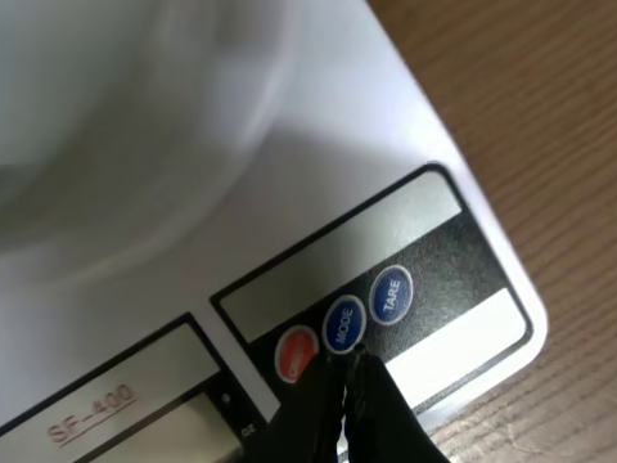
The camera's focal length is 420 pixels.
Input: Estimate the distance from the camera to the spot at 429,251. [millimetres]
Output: 106 millimeters.
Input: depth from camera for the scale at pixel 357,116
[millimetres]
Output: 105 millimeters.
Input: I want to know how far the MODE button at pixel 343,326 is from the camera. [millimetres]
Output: 108 millimeters.
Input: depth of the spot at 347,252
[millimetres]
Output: 106 millimeters.
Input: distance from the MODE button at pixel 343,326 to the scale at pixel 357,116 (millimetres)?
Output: 54 millimeters.
